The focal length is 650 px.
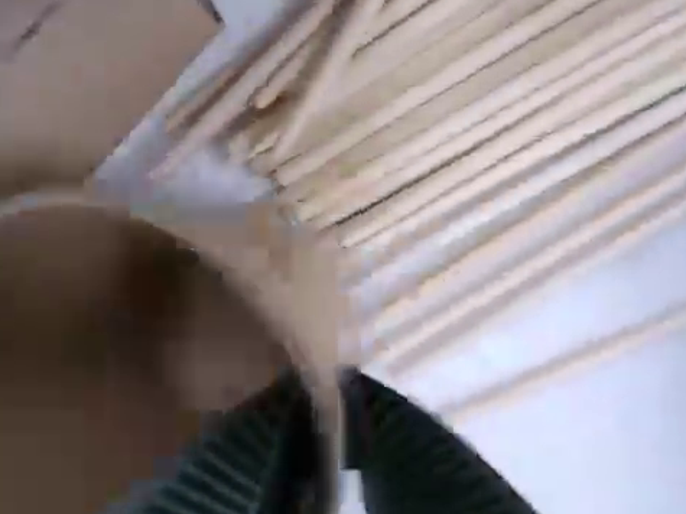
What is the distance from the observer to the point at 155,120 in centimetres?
18.3

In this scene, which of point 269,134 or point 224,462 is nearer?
point 224,462

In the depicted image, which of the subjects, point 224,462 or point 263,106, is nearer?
point 224,462

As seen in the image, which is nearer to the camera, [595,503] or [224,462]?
[224,462]

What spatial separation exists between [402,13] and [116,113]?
0.261 feet

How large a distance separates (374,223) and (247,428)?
0.094 metres

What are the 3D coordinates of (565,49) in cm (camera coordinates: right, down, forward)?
(5.8, -5.4, 17.0)

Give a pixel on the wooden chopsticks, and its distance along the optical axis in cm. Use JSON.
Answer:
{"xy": [549, 98], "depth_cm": 17.6}

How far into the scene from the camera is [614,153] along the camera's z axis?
183mm

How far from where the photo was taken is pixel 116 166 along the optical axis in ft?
0.620

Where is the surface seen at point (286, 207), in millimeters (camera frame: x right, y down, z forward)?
(-16, -15, 191)

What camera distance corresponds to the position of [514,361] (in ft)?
0.694

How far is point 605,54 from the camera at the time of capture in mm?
170

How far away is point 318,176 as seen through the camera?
185 mm

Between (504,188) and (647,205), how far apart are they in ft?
0.138

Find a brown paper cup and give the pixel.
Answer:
[74,387]

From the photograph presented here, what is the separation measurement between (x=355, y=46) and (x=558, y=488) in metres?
0.166

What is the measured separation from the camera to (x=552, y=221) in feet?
0.630

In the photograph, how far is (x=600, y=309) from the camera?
0.203m
